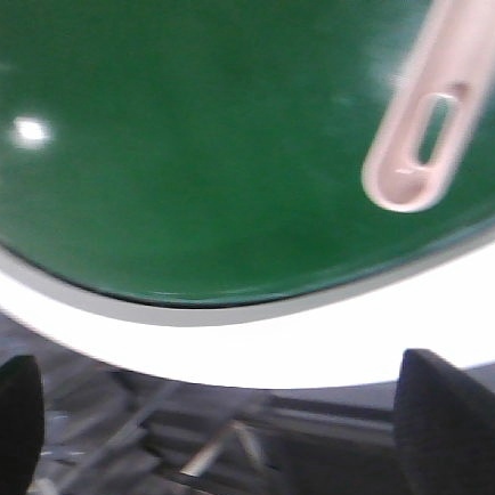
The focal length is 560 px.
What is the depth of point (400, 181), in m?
0.223
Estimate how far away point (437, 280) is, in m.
0.297
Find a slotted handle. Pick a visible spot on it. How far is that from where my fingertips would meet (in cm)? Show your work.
Where the fingertips would meet: at (222, 391), depth ≈ 12.0 cm
Slotted handle: at (453, 63), depth ≈ 20.8 cm
Ahead = object depth − fingertip depth = 20.8 − 12.0 = 8.8 cm
Right of the fingertips ≈ 8.5 cm
Down from the fingertips ≈ -9.9 cm
Distance = √(ahead² + right² + down²) = √(8.8² + 8.5² + (-9.9)²) = 15.7 cm
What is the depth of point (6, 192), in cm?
58.4
